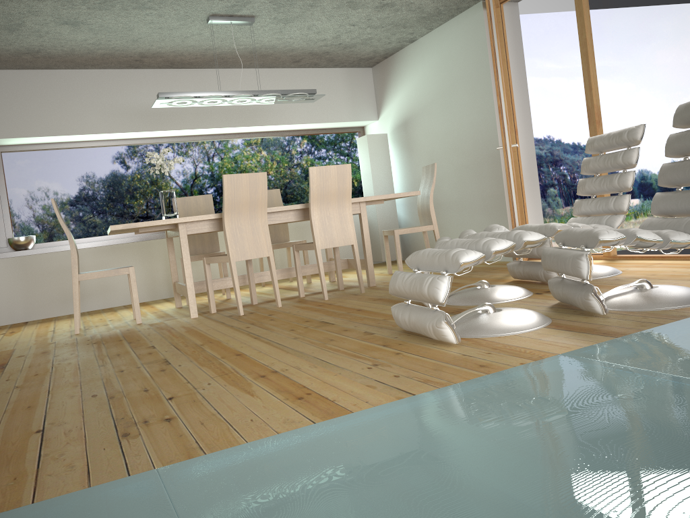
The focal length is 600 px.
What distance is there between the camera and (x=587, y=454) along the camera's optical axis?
4.34 ft

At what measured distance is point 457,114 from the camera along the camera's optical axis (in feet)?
20.0

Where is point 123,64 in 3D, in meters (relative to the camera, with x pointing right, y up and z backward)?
(-2.26, 1.80, -6.10)

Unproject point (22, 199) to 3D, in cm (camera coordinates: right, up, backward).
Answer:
(-335, 43, -621)

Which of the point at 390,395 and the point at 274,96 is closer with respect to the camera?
the point at 390,395

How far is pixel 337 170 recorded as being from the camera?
4597 millimetres

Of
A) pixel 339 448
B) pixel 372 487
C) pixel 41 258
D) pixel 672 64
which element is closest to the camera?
pixel 372 487

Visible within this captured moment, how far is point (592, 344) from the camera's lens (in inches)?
88.9

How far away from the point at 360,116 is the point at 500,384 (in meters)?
5.90

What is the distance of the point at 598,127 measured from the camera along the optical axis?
187 inches

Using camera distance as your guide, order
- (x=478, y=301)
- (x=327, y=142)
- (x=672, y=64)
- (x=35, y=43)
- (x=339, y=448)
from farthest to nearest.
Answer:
(x=327, y=142) > (x=35, y=43) > (x=672, y=64) > (x=478, y=301) > (x=339, y=448)

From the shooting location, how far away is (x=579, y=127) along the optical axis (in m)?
19.6

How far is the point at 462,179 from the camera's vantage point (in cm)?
617

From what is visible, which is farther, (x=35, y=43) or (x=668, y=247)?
(x=35, y=43)

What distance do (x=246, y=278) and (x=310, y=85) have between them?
3.03 metres

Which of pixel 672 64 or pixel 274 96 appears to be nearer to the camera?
pixel 672 64

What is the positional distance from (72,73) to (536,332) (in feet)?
17.8

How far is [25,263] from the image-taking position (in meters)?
5.83

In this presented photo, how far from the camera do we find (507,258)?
5705mm

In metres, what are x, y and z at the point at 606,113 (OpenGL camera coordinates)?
(2.05, 0.99, -4.67)

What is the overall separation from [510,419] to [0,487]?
136 centimetres

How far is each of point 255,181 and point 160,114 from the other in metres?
2.58

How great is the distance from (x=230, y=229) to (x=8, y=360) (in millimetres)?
1624
